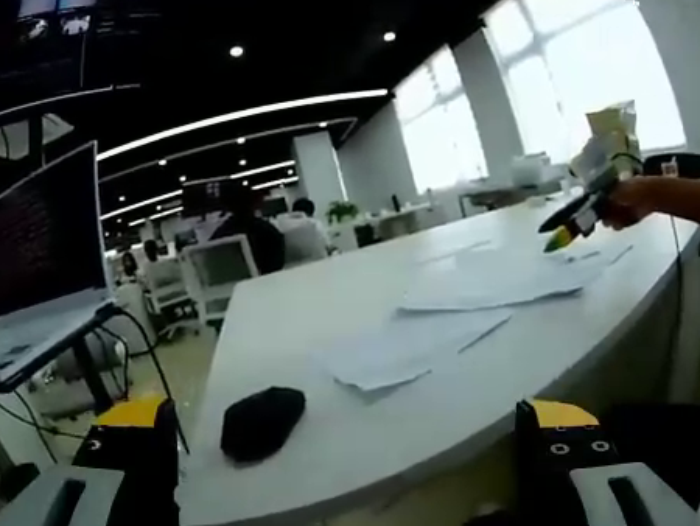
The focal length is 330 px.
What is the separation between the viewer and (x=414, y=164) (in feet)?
16.263

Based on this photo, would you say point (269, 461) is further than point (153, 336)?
No

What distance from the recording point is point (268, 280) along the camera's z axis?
1.137 m

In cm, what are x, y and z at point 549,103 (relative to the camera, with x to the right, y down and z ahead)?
(185.4, -143.8, 234.2)

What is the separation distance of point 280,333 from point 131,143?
4298 millimetres

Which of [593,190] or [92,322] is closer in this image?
[92,322]

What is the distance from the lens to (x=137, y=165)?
14.578 ft

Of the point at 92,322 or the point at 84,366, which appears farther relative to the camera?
the point at 84,366

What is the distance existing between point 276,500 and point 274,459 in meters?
0.048

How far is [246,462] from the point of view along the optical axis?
22.8 cm

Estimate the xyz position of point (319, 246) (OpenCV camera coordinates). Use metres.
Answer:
(-0.253, -0.137, 2.740)

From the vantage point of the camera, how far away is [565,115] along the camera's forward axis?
7.331ft

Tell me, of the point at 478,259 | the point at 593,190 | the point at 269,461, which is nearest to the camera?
the point at 269,461

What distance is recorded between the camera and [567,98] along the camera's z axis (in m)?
2.141

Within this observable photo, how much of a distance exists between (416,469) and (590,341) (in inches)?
8.58

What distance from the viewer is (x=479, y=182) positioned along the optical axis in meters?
3.591

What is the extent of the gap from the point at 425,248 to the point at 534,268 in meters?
0.504

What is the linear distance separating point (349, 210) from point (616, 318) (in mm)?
3847

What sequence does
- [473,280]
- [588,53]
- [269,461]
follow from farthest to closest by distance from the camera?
[588,53] → [473,280] → [269,461]

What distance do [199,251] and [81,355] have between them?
160.8cm

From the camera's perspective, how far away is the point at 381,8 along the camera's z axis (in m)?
2.568

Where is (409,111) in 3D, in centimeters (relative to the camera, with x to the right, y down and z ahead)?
(93.1, -230.6, 458.2)

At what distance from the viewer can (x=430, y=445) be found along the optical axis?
211 mm
